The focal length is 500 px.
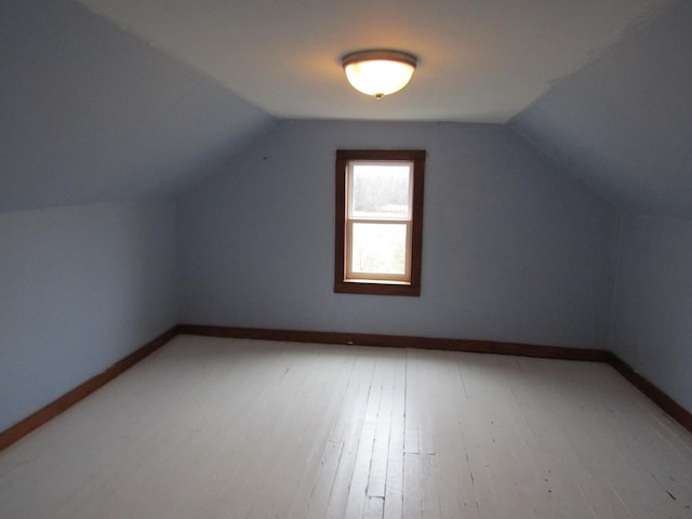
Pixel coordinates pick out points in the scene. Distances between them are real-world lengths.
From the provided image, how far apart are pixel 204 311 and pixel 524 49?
3.52m

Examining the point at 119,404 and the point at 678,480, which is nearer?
the point at 678,480

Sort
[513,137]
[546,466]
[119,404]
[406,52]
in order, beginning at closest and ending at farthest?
[406,52] → [546,466] → [119,404] → [513,137]

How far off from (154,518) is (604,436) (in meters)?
2.45

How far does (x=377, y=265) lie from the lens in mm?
4434

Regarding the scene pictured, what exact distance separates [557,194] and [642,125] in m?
1.71

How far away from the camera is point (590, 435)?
290cm

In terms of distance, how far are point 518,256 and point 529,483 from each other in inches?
83.1

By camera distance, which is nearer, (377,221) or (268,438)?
(268,438)

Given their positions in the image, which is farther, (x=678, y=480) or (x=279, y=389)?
(x=279, y=389)

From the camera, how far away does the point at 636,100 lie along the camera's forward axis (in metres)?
2.14

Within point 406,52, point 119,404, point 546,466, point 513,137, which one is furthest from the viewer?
point 513,137

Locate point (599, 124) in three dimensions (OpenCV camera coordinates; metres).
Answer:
(1.36, -0.72, 2.67)

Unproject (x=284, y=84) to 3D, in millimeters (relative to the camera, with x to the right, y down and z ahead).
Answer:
(-349, -996, 2828)

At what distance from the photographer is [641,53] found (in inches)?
72.0

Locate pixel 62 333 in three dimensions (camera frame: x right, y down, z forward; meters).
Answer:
(-1.75, 0.46, 3.05)

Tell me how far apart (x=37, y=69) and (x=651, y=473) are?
326 centimetres

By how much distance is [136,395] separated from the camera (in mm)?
3309

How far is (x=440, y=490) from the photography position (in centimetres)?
236

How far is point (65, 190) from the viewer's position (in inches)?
111

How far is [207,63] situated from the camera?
2.32 metres

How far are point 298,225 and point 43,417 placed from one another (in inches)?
91.5

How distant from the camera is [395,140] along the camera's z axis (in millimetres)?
4125
